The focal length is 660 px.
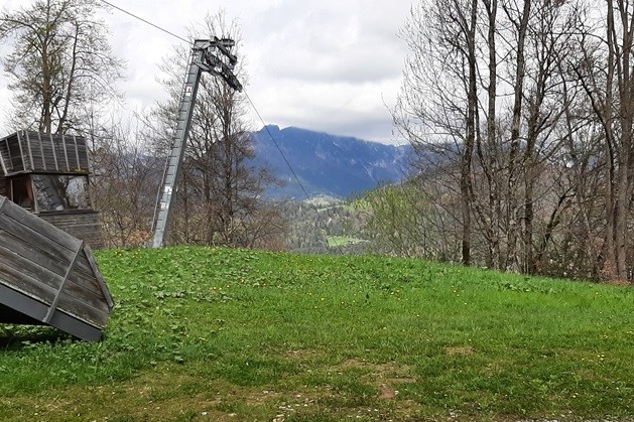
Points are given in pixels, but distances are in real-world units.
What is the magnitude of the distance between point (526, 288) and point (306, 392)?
34.2 feet

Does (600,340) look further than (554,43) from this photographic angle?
No

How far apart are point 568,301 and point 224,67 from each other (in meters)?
18.8

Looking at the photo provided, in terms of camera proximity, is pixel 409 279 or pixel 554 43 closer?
pixel 409 279

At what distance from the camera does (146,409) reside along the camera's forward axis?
23.3 feet

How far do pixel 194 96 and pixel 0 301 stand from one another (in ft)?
62.3

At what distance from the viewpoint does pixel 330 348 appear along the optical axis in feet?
32.6

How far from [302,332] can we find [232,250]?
42.9 ft

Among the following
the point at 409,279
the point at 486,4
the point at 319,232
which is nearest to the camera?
the point at 409,279

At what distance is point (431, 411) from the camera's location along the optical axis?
704 centimetres

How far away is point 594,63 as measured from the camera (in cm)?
2691

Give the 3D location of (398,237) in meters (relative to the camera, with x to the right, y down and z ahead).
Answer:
(4.85, 1.57, 39.22)

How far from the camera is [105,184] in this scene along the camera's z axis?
40.4m

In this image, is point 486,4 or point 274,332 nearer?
point 274,332

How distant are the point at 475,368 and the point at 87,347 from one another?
17.8 feet

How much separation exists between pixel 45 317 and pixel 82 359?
0.77 m

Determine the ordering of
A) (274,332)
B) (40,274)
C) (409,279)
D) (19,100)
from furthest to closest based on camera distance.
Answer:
(19,100) → (409,279) → (274,332) → (40,274)

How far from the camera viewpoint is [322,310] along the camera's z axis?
13036mm

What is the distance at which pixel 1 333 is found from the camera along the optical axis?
10731 millimetres

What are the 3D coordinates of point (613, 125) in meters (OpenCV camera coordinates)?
(11.72, -3.37, 26.34)

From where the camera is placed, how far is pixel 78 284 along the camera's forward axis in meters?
9.88

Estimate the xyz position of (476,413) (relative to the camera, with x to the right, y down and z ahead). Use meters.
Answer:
(1.70, 2.17, 6.98)

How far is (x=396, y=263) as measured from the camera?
21.1 meters
